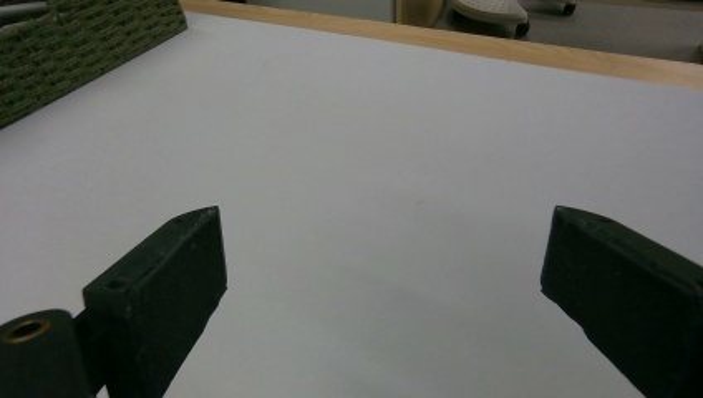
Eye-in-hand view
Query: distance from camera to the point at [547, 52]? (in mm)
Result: 400
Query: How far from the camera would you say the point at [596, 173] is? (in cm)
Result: 25.3
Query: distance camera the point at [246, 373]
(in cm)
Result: 18.1
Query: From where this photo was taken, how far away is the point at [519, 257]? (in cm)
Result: 21.3
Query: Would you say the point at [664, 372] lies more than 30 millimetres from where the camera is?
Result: yes
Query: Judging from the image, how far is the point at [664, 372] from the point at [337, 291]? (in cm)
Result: 15.8
